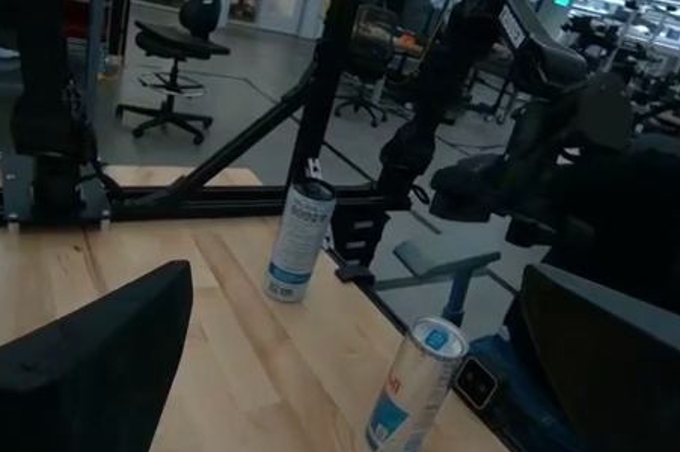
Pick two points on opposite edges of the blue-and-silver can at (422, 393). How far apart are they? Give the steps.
Actual span ≈ 5.2 cm
Endpoints: (388, 377), (442, 403)
Span in the image = √((442 - 388)² + (403 - 377)²) = 60 px
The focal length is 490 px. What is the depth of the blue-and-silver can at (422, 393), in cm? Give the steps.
Distance = focal length × actual span / span in the image = 490 × 5.2 / 60 = 42.5 cm
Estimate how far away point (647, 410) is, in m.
0.074
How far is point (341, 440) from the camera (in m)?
0.459
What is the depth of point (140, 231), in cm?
67.8
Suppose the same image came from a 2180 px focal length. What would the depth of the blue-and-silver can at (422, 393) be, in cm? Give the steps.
Distance = focal length × actual span / span in the image = 2180 × 5.2 / 60 = 188.9 cm
